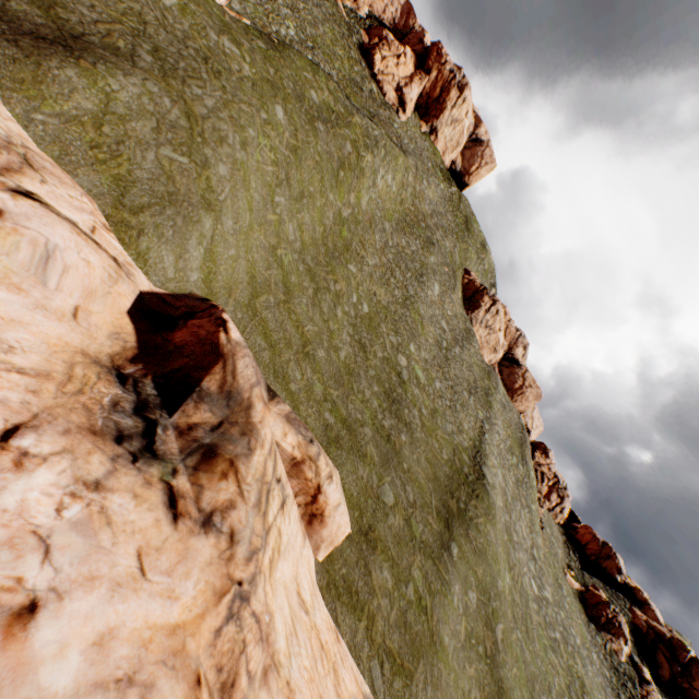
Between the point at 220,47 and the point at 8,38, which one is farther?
the point at 220,47

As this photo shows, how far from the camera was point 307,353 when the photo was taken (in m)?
20.2

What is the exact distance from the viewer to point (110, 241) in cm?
1088

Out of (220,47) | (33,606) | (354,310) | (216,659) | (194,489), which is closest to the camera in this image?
(33,606)

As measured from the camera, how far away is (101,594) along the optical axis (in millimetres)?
5695

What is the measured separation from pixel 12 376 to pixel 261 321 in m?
11.2

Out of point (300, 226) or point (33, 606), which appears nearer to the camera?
point (33, 606)

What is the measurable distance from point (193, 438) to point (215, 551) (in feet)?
9.23

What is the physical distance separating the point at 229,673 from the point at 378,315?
84.9 ft

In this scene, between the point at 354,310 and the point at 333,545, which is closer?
the point at 333,545

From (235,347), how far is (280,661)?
818cm

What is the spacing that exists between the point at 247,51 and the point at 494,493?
121 feet

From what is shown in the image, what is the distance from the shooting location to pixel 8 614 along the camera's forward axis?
460 cm

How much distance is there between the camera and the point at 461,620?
19.3 metres

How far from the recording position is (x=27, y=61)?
10.4 m

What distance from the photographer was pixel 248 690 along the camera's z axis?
6977mm

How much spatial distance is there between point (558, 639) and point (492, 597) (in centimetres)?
1607

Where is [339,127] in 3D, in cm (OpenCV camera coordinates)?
(-88, -1888, 2969)

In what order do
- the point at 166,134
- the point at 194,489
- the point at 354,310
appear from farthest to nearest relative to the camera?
the point at 354,310 > the point at 166,134 > the point at 194,489

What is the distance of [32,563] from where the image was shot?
16.9ft

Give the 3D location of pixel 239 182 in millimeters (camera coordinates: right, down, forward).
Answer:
(-5256, -7975, 16734)

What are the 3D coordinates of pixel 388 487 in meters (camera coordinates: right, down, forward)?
(2.25, 8.01, 20.27)

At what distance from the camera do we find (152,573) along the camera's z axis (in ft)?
22.5
